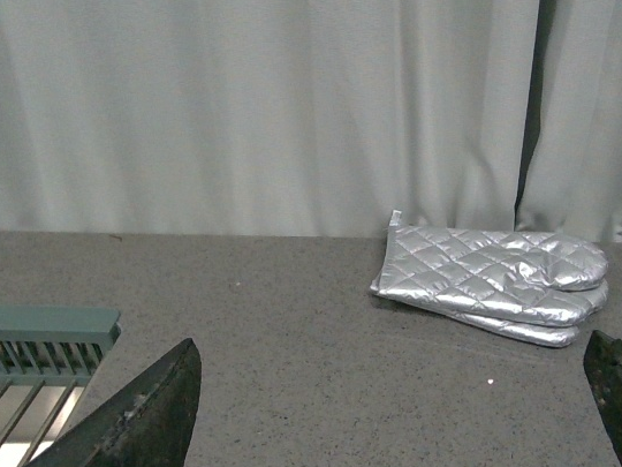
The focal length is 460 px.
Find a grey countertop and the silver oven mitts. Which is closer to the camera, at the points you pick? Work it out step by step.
Grey countertop: at (298, 362), depth ≈ 44.6 cm
Silver oven mitts: at (494, 277), depth ≈ 51.4 cm
Comparison: 44.6 < 51.4
Answer: grey countertop
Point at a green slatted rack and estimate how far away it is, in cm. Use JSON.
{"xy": [33, 351], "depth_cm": 47.3}
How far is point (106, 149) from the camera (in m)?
0.590
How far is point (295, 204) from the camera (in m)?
0.626
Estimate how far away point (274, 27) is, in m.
0.508
